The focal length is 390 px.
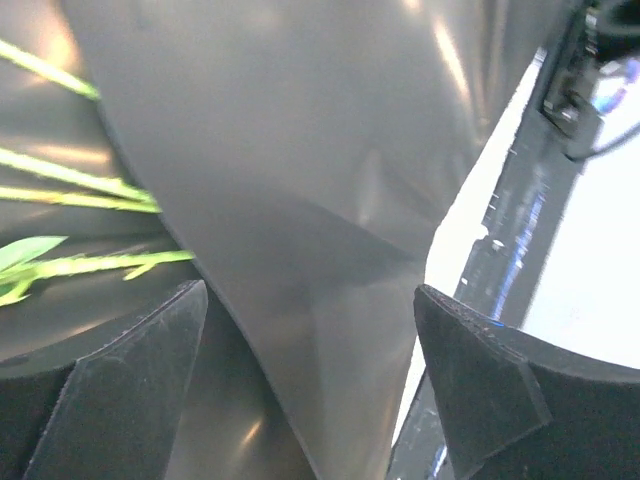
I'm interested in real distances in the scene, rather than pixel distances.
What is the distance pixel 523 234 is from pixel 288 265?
0.26 meters

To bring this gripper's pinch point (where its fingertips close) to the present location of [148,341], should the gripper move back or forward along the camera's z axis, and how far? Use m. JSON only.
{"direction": "back", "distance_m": 0.050}

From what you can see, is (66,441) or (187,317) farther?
(187,317)

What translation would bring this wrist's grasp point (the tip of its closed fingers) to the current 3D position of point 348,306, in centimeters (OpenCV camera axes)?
(2.7, 2.7, 13.1)

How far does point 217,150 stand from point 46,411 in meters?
0.17

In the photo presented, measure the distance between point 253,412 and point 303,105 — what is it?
0.20m

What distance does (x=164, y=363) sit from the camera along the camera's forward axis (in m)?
0.11

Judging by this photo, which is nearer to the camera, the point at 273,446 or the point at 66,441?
the point at 66,441

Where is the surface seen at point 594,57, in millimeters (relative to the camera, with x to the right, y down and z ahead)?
(269, -178, 370)

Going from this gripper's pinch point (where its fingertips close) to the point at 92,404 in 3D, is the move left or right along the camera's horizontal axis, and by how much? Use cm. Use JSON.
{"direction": "left", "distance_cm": 4.1}

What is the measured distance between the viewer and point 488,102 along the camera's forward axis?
0.32 metres

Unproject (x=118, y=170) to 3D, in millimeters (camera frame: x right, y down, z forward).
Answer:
(-94, -36, 189)

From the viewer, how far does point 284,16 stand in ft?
0.71

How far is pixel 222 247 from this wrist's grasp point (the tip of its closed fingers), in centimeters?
9.0

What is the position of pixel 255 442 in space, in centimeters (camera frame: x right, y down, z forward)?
(-3.8, 13.2, 25.9)

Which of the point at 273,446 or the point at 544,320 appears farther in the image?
the point at 544,320

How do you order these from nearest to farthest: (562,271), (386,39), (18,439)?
(18,439) < (386,39) < (562,271)

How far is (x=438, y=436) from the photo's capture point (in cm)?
37.6

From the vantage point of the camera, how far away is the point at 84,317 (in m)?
0.19

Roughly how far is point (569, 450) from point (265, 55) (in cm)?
21.7

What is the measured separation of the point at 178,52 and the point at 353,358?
22.8cm

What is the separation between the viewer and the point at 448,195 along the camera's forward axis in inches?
12.39

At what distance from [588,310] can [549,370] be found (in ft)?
1.73

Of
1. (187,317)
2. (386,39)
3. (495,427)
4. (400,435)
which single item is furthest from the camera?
(400,435)

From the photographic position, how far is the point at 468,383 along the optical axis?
0.323ft

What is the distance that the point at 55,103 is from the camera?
171 millimetres

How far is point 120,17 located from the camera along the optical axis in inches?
7.02
